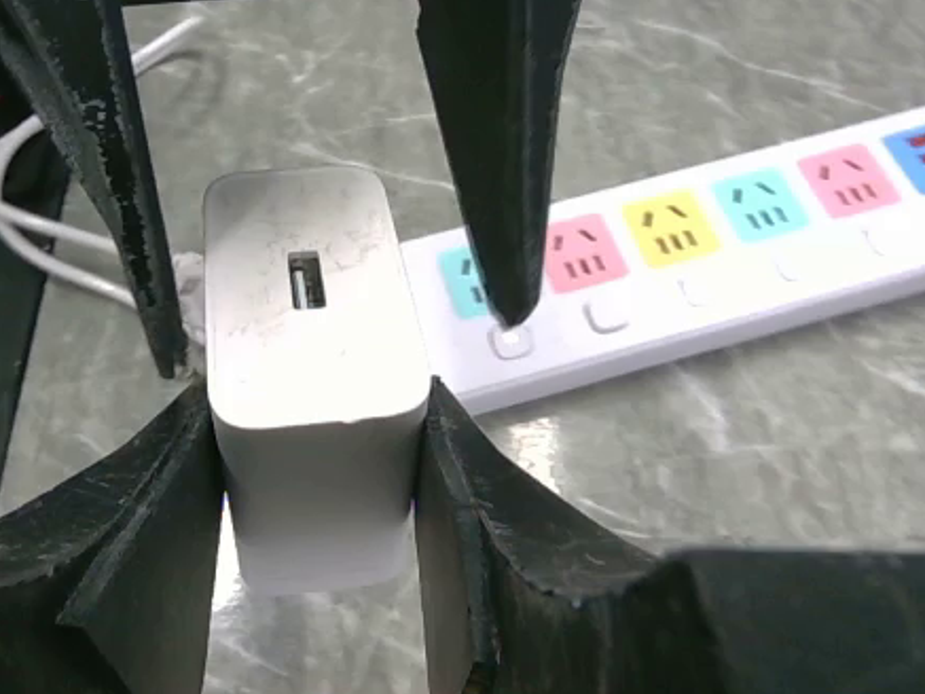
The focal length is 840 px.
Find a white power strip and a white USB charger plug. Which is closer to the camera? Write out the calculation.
White power strip: pixel (716, 235), depth ≈ 35.9 cm
White USB charger plug: pixel (310, 352), depth ≈ 12.0 cm
Compare the depths: 12.0 < 35.9
Answer: white USB charger plug
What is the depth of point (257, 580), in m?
0.153
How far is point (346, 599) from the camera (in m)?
0.330
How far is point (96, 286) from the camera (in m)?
0.402
